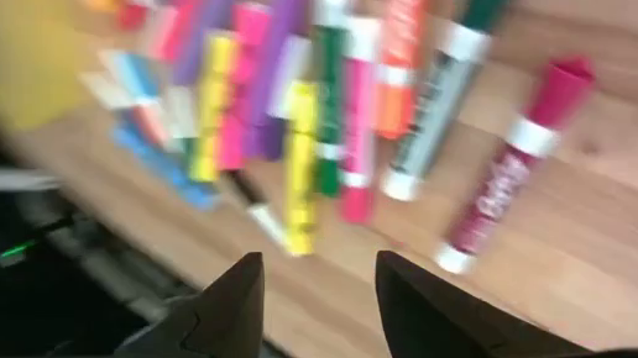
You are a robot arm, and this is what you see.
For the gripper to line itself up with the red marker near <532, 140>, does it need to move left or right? Right
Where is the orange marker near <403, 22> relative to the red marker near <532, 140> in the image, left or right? Left
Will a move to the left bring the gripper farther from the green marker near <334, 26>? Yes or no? Yes
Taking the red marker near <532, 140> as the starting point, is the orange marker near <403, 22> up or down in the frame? Up
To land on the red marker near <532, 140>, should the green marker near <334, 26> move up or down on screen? Down
